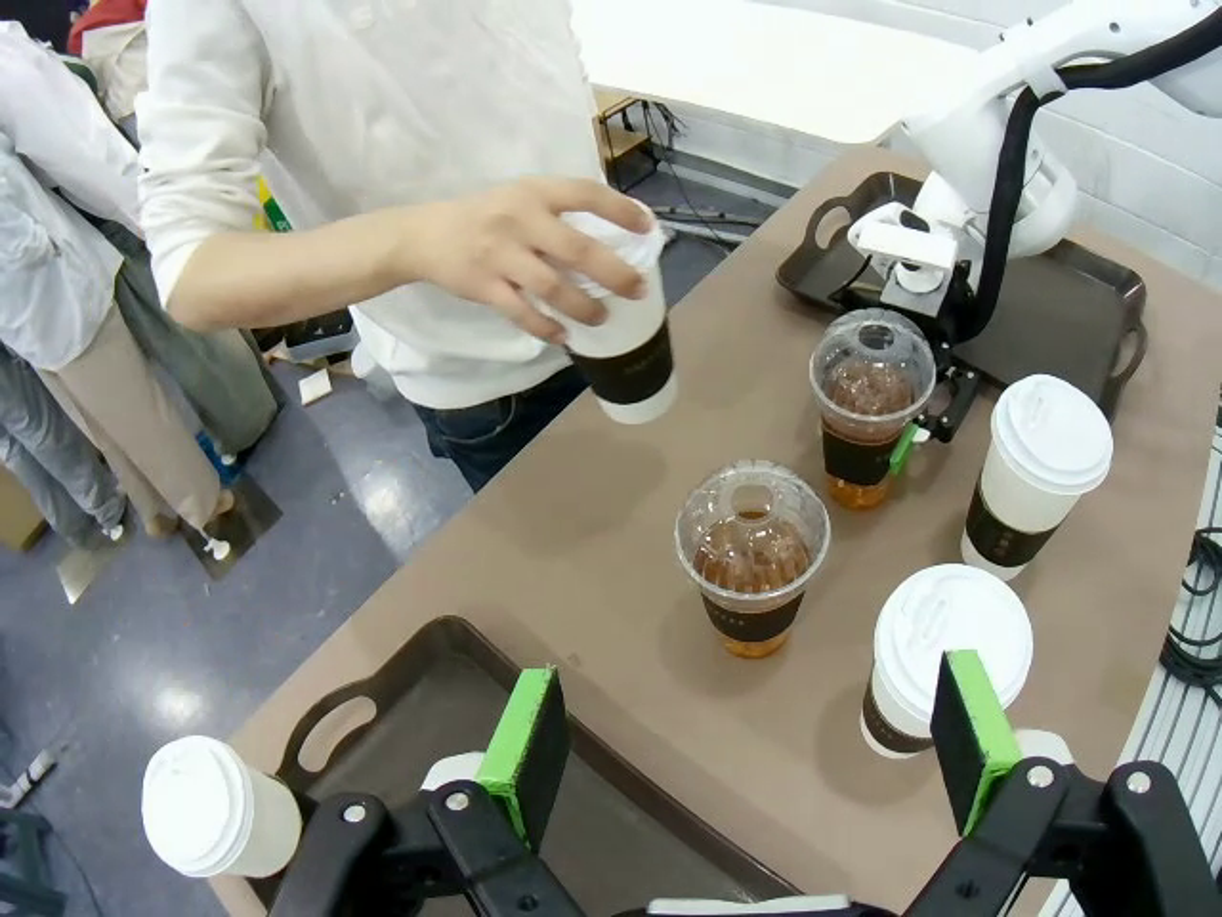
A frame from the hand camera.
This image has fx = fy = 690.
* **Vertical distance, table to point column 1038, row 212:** 22 centimeters
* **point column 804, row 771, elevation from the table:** 0 centimeters
